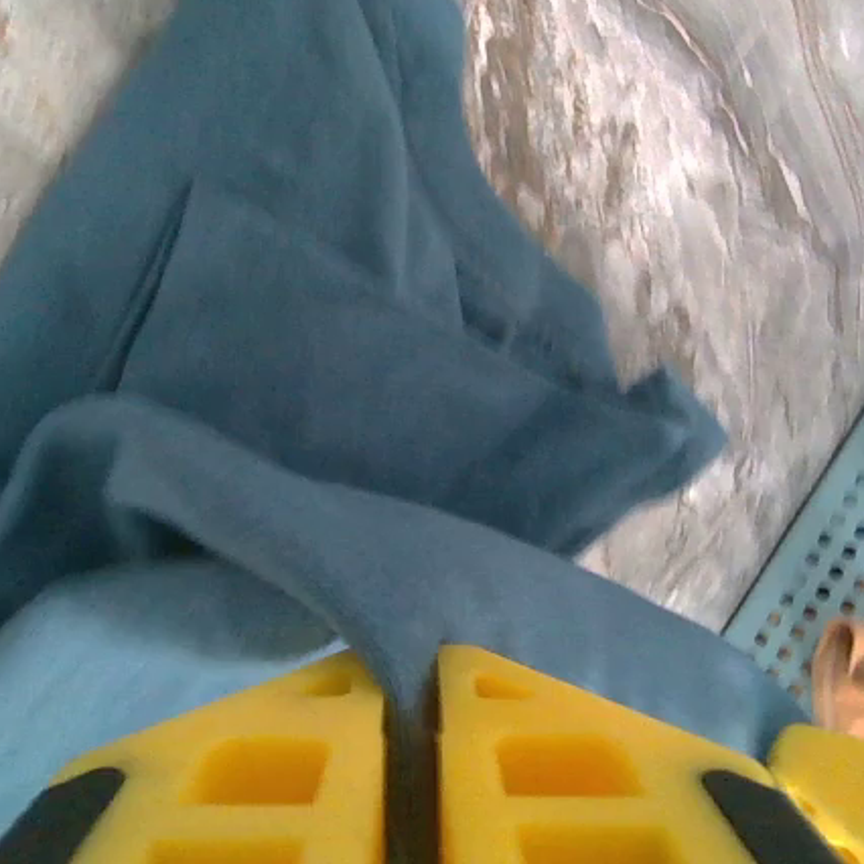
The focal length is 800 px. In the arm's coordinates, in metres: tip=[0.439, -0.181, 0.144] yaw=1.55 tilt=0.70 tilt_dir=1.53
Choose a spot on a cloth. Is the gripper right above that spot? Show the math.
Cloth: pixel (274, 402)
Spot straight below the gripper: (98, 405)
Error right in the image ≈ 0.045 m
Error up in the image ≈ -0.017 m
Image right, in the arm's axes = (cos(yaw), sin(yaw)) = (cos(1.55), sin(1.55)) = (0.021, 1.000)
Image up, in the arm's axes = (-sin(yaw), cos(yaw)) = (-1.000, 0.021)
Move = error right * image right + error up * image up = 0.045 * (0.021, 1.000) + (-0.017) * (-1.000, 0.021) = (0.018, 0.045) m
New position = tip + move = (0.439, -0.181) + (0.018, 0.045) = (0.457, -0.136) m
Length of the move = sqrt(0.018^2 + 0.045^2) = 0.048 m
Lined up (within 0.02 m)? 0.048 >= 0.02, so no
